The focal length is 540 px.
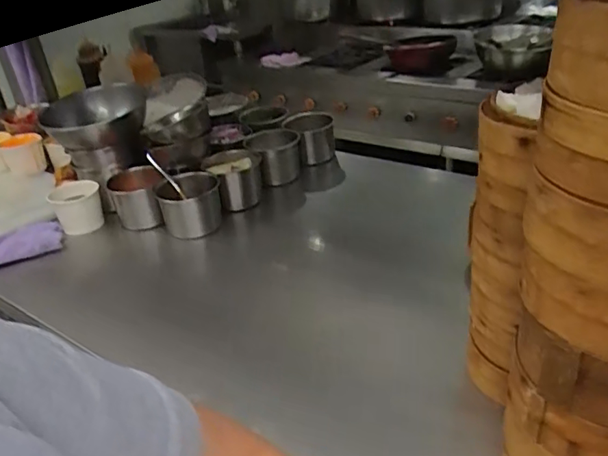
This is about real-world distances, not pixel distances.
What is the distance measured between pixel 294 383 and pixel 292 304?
0.127m

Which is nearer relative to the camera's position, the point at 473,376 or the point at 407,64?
the point at 473,376

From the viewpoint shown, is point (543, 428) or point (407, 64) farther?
point (407, 64)

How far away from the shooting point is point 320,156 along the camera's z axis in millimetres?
1240

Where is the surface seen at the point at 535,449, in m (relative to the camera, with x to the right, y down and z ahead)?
(0.186, 0.177, 0.434)

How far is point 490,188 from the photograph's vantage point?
1.641 feet

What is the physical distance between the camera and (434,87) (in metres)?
1.913

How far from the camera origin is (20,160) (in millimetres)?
1281

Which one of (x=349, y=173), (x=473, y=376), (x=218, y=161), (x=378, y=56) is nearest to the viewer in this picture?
(x=473, y=376)

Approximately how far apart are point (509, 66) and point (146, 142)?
1.560 metres

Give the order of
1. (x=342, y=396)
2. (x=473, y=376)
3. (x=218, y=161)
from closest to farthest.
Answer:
(x=473, y=376) < (x=342, y=396) < (x=218, y=161)

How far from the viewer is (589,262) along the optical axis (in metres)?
0.332

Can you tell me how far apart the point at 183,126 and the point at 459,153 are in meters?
1.183

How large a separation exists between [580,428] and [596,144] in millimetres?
213

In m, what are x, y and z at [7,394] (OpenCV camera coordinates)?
(-0.119, 0.067, 0.217)

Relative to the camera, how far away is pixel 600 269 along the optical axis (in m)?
0.330

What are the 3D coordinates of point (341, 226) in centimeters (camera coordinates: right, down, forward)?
(7.3, -0.2, 106.5)

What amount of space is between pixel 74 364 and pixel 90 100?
3.136 feet

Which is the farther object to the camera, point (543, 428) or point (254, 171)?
point (254, 171)

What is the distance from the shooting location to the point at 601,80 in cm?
28.5

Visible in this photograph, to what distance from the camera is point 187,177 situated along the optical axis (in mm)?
1039

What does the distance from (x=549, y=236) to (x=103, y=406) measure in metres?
0.286

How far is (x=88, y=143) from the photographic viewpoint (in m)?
1.045
